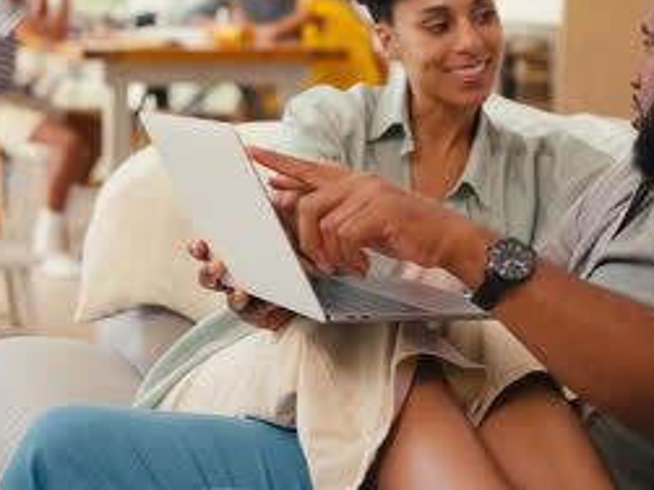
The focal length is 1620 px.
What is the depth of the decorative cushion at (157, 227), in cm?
233.4
